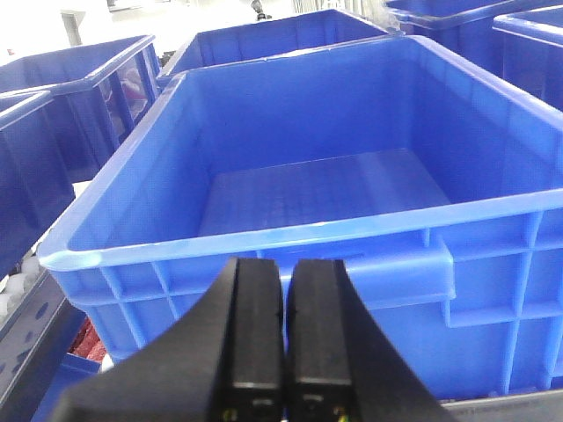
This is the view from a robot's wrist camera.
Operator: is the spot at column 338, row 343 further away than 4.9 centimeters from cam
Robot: yes
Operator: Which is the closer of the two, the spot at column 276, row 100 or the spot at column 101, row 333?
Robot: The spot at column 101, row 333 is closer.
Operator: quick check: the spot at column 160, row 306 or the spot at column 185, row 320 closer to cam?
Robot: Going with the spot at column 185, row 320.
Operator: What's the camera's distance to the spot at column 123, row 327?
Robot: 25.7 centimeters, roughly.
